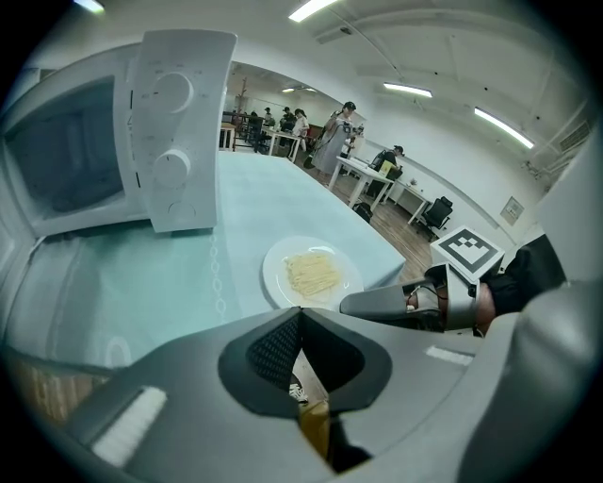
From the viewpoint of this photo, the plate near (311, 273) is 0.20 m away.
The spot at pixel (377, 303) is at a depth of 0.13 m.
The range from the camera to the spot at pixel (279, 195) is 0.37 m.
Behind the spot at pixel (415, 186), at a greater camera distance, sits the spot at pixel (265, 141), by 0.99 m.
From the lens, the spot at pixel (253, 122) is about 3.21 m away.
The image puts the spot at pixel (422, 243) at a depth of 2.50 m.
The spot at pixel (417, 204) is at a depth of 3.50 m.
